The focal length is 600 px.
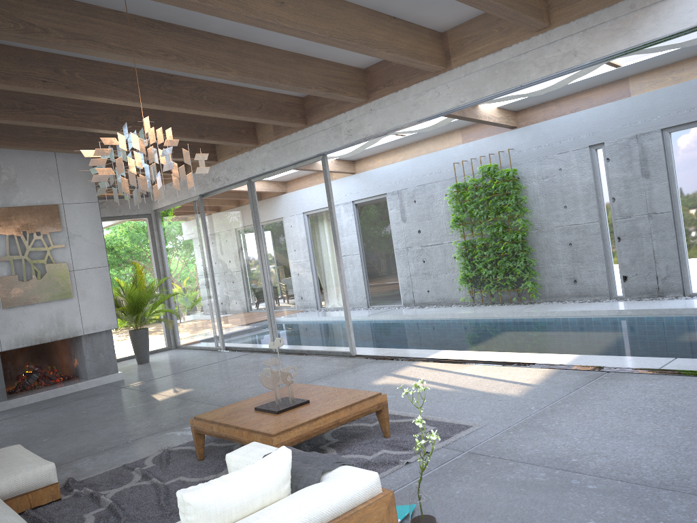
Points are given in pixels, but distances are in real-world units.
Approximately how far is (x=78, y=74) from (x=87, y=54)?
3.66ft

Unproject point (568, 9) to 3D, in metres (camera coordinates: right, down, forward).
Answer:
(1.91, -2.19, 5.24)

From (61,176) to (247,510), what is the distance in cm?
774

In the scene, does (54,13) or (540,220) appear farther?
(540,220)

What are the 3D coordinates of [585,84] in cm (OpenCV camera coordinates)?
(368, -274, 935)

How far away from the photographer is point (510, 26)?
5.66 metres

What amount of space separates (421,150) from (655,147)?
4.56 metres

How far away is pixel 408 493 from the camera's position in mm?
3486

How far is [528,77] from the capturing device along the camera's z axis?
5.62 metres

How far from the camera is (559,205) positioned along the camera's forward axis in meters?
10.1

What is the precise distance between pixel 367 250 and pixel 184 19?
8.71 meters

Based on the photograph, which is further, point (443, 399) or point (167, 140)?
point (443, 399)

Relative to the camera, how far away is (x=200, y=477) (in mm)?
4255

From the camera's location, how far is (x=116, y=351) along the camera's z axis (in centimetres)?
1114

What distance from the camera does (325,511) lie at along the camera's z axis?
232 centimetres

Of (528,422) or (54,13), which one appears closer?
(528,422)

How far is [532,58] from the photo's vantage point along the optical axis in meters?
5.57

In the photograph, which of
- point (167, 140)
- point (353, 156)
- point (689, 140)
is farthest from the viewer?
point (353, 156)

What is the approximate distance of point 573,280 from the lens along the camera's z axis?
10.1 meters

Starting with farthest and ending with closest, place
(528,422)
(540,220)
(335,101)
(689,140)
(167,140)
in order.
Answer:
(540,220)
(689,140)
(335,101)
(528,422)
(167,140)

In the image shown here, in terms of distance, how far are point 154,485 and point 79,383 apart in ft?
16.7

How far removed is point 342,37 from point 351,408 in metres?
3.16

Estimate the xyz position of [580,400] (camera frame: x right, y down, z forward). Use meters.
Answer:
(1.82, 1.09, 4.75)
